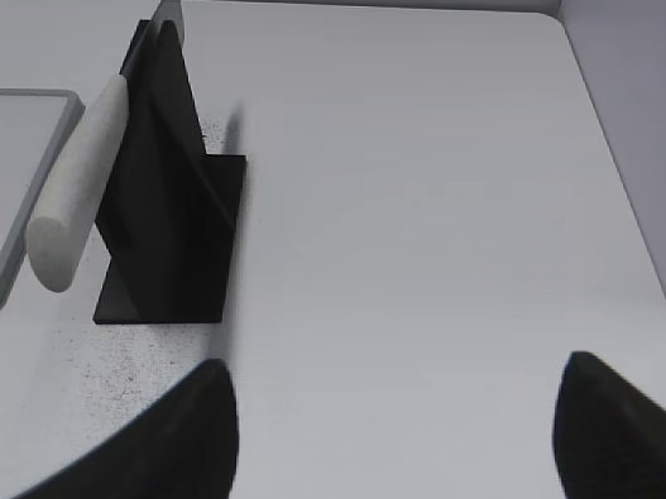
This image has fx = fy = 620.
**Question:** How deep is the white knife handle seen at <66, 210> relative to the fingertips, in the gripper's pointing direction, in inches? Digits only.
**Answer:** 5.9

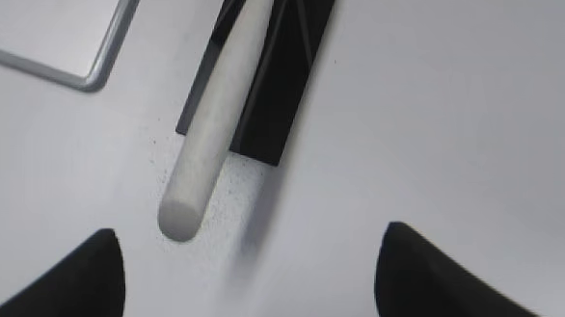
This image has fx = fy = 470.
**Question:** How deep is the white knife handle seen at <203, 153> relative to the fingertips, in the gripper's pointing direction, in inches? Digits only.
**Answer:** 3.1

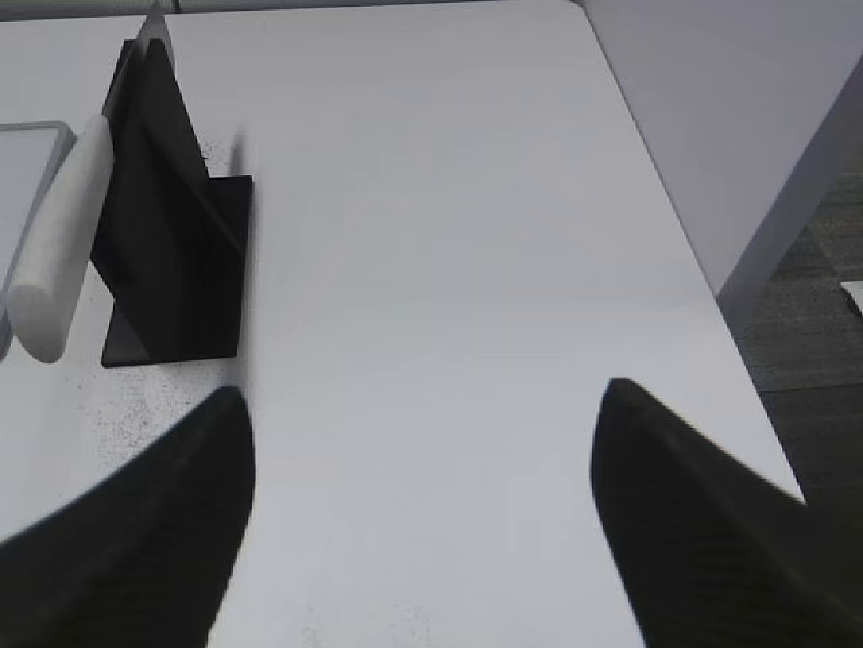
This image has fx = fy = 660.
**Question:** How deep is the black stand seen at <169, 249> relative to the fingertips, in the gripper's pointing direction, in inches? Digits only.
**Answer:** 10.4

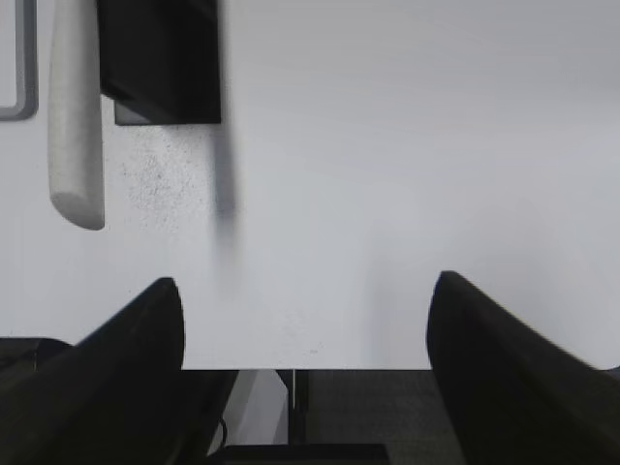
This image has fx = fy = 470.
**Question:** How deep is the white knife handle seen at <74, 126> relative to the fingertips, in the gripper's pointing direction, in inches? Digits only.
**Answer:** 4.4

